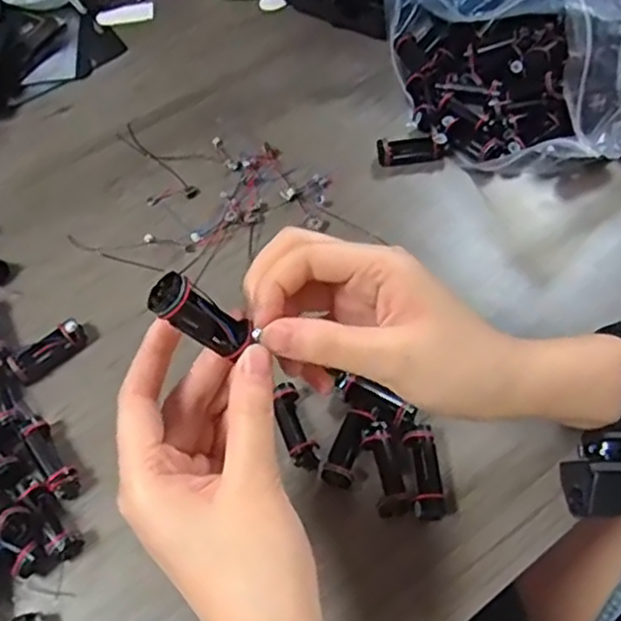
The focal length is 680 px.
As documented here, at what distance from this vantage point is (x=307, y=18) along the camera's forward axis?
22.26 inches

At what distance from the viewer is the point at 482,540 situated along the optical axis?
35.1cm

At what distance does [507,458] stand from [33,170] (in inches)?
15.48

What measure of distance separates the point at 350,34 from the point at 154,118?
0.560 feet

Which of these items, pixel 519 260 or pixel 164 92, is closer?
pixel 519 260

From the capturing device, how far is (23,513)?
356mm

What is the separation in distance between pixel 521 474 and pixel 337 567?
0.111 metres

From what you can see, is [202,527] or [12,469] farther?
[12,469]

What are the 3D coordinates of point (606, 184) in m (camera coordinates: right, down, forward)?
(0.205, -0.087, 0.461)

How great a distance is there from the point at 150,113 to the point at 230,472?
361 mm

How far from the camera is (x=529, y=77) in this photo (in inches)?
18.66

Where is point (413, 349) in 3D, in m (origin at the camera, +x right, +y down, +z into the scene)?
(0.042, 0.016, 0.276)

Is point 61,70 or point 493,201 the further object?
point 61,70

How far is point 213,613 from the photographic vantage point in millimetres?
246

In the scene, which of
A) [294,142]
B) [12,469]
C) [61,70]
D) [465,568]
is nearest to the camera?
[465,568]

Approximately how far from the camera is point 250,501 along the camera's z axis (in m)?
0.255

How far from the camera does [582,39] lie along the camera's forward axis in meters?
0.398

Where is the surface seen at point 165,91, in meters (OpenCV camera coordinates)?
(-0.115, -0.174, 0.544)

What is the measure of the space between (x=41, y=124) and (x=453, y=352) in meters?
0.410

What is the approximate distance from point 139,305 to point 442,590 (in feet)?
0.818

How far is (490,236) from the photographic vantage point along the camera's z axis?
442 millimetres

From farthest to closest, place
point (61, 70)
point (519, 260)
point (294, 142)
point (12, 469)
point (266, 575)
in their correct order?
1. point (61, 70)
2. point (294, 142)
3. point (519, 260)
4. point (12, 469)
5. point (266, 575)

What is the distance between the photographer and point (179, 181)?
0.494 metres
